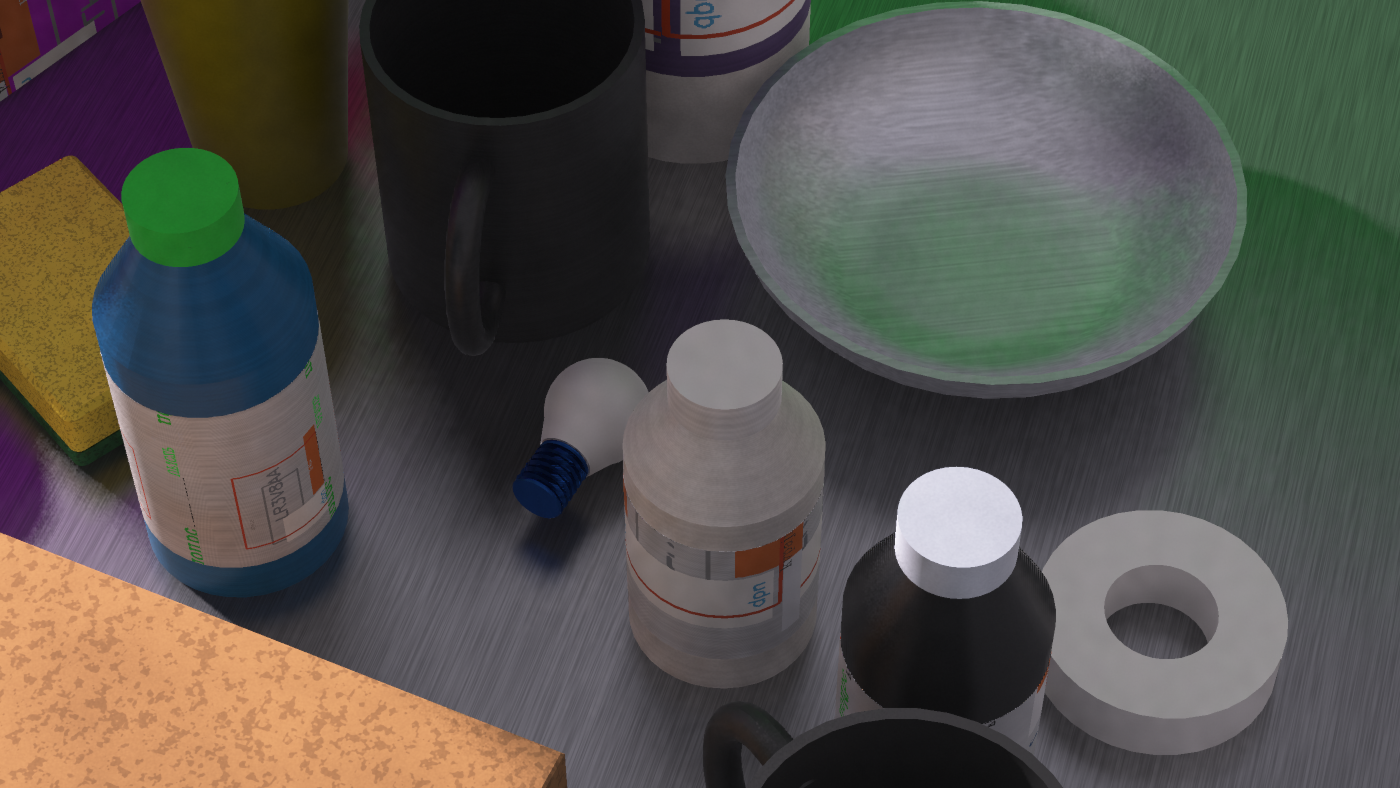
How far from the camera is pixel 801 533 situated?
0.770 metres

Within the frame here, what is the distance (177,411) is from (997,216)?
0.287m

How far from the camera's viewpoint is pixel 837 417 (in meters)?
0.873

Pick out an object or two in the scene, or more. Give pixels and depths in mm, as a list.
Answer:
- bulb [578,432]: 837 mm

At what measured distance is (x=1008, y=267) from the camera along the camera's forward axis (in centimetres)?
90.5

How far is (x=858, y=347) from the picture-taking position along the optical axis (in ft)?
2.754

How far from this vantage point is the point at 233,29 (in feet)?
2.795

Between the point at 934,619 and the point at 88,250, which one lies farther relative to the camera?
the point at 88,250

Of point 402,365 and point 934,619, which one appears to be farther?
point 402,365

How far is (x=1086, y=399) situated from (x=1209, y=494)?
4.9 centimetres

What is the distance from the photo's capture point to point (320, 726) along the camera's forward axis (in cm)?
74.8

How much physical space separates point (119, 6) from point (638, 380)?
0.255 m

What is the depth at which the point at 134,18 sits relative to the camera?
3.221 ft

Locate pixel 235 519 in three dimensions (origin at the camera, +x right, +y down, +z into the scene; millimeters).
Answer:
(-130, 35, 803)

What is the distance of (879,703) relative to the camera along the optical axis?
2.355 ft

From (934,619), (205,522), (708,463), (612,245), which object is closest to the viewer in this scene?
(934,619)

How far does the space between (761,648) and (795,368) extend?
0.382 feet

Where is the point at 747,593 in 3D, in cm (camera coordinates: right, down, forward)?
(1.3, 5.4, 77.7)
